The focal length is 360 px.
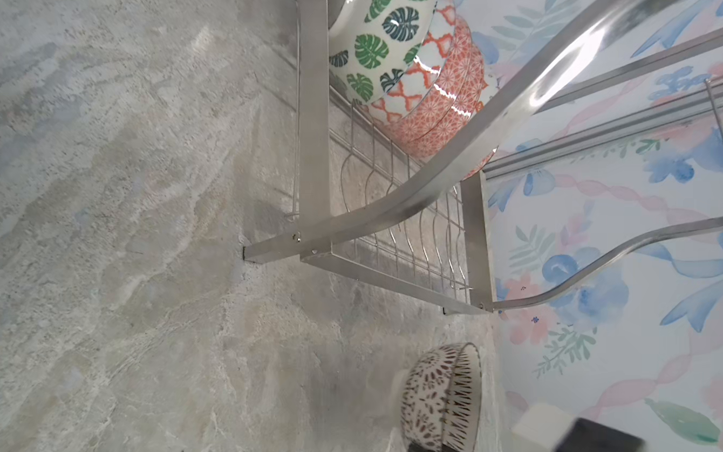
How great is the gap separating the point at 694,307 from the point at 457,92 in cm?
62.9

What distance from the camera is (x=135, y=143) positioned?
8.47 inches

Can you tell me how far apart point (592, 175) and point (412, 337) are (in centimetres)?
60.3

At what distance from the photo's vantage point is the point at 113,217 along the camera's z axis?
0.634 ft

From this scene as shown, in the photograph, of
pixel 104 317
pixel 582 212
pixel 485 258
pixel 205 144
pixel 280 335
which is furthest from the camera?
pixel 582 212

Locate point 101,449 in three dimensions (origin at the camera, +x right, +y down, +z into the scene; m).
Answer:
(-0.136, 0.109, 0.160)

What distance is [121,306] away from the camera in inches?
7.32

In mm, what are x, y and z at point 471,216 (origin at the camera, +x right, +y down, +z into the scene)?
(157, -10, 578)

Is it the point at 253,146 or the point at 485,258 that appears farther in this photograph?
the point at 485,258

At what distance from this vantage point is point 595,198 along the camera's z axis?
2.745 feet

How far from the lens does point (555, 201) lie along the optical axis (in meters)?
0.874

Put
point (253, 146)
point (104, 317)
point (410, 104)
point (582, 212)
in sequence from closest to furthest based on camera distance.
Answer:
point (104, 317)
point (253, 146)
point (410, 104)
point (582, 212)

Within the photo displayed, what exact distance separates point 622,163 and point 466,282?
41.9 centimetres

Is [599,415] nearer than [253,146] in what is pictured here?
No

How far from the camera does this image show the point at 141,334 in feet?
0.628

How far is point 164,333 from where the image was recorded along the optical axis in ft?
0.667

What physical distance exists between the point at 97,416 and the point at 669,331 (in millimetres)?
865

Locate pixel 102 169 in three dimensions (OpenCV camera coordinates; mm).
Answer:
(-151, -31, 195)

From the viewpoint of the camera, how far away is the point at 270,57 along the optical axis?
345mm

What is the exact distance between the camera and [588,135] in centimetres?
85.3

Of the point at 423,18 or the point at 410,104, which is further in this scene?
the point at 410,104

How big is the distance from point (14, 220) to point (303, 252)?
16.2 cm

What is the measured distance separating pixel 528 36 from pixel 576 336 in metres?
0.522
